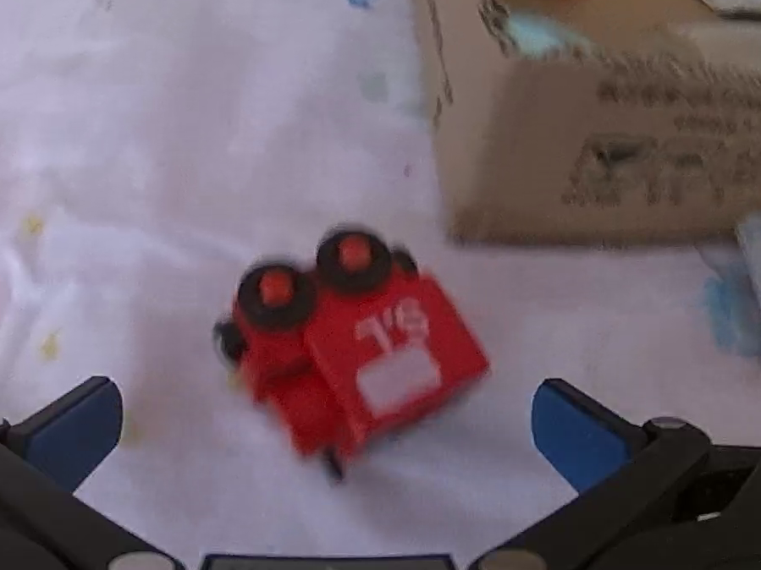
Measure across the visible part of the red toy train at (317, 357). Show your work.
Real size ≈ 5.1 cm
Endpoints: (256, 401), (431, 277)
Size in the image = √((431 - 256)² + (401 - 277)²) = 214 px
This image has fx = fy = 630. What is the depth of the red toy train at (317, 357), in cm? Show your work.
Distance = focal length · real size / size in the image = 630 · 5.1 / 214 = 15.0 cm
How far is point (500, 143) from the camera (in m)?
0.15
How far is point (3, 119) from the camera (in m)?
0.21
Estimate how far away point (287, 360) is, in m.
0.14
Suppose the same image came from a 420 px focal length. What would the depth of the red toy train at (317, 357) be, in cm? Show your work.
Distance = focal length · real size / size in the image = 420 · 5.1 / 214 = 10.0 cm
